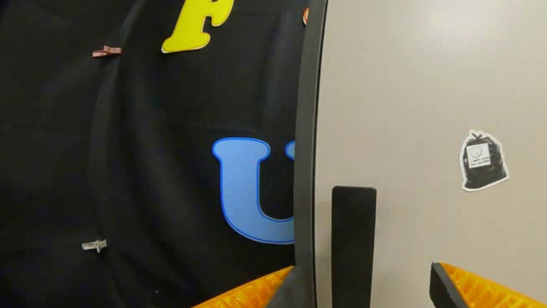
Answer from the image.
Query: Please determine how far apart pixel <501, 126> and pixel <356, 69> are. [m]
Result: about 0.126 m
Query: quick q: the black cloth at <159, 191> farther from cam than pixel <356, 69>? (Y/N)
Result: Y
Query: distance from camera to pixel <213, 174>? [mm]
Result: about 707 mm
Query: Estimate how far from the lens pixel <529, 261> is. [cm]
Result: about 14.1 cm
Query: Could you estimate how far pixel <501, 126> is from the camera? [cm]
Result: about 15.4 cm
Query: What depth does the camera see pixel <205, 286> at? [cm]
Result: about 71.2 cm
